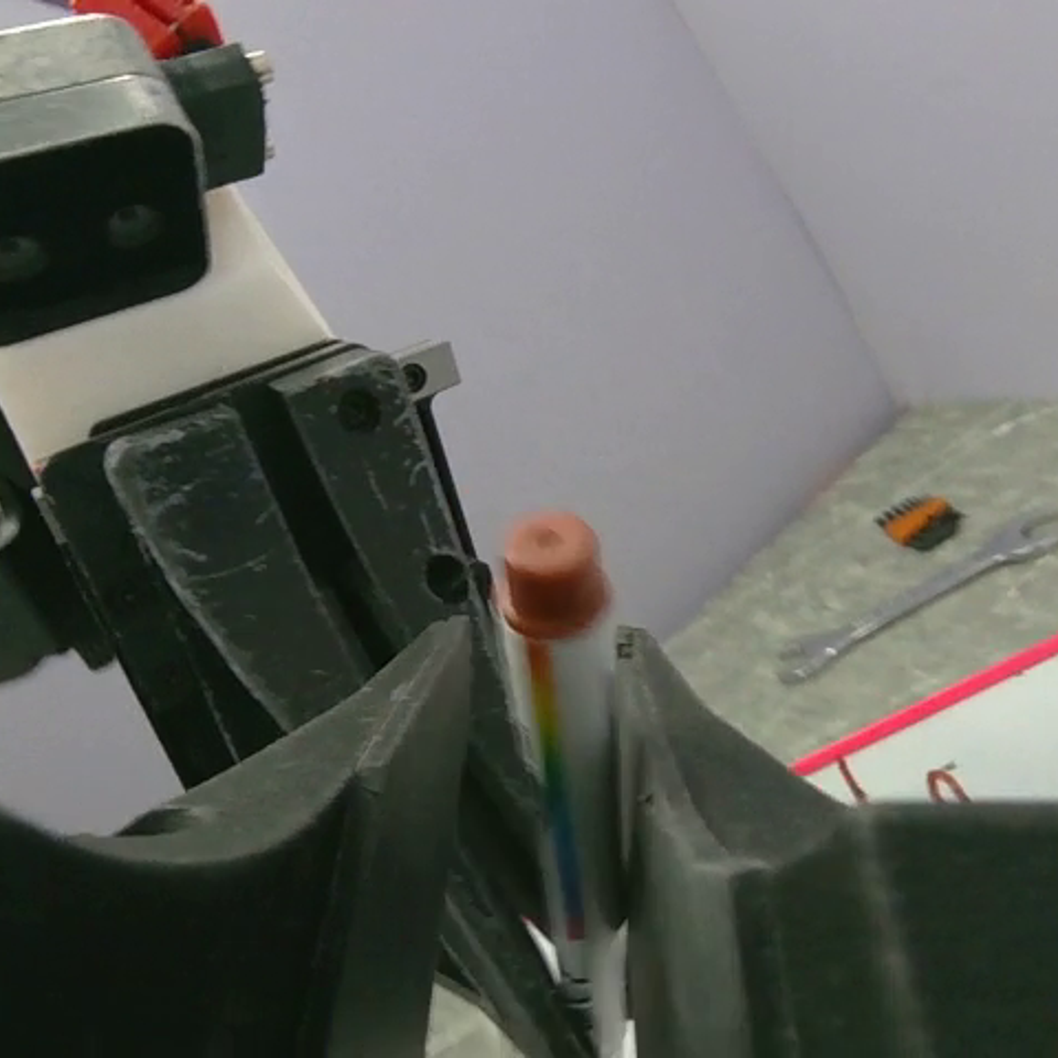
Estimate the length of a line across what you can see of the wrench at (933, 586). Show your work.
True span: about 20.9 cm
Edge pixels: (781, 668), (1044, 528)
Span in pixels = sqrt((1044 - 781)^2 + (668 - 528)^2) = 298 px
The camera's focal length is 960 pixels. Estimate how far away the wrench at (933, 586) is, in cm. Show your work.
Depth = focal length * true span / span in pixels = 960 * 20.9 / 298 = 67.3 cm
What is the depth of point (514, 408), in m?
0.82
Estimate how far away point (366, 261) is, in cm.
75.7
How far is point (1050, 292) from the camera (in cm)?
73.3
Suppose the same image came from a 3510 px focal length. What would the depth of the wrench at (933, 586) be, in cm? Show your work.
Depth = focal length * true span / span in pixels = 3510 * 20.9 / 298 = 246.2 cm
